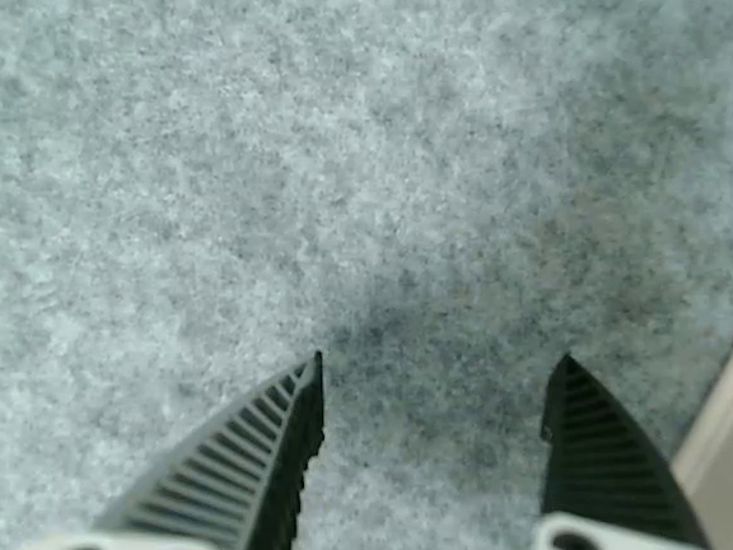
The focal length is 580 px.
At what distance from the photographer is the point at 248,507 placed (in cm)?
8.3

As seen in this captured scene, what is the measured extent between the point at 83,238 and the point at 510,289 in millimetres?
104

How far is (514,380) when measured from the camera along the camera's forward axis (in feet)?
0.483

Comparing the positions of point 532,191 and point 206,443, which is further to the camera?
point 532,191

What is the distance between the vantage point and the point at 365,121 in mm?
131

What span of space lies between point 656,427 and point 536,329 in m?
0.044

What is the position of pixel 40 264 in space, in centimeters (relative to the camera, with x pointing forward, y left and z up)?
(14.1, 8.0, 0.3)

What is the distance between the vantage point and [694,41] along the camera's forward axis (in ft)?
0.411

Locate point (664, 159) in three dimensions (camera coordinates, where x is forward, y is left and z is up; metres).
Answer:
(0.132, -0.068, 0.026)

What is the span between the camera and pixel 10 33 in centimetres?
12.6

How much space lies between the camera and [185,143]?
13.3cm

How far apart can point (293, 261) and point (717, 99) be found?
10.3cm

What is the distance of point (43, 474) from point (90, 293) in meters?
0.055

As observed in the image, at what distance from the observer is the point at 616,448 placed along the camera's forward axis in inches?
3.87

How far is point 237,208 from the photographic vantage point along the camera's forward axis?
137 mm

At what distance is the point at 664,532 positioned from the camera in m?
0.081

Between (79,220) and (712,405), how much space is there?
0.526 ft

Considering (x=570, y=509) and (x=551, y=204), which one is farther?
(x=551, y=204)

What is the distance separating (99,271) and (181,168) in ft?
0.110

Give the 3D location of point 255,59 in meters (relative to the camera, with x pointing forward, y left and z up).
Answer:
(0.128, 0.025, 0.048)

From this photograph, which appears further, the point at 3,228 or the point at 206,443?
the point at 3,228
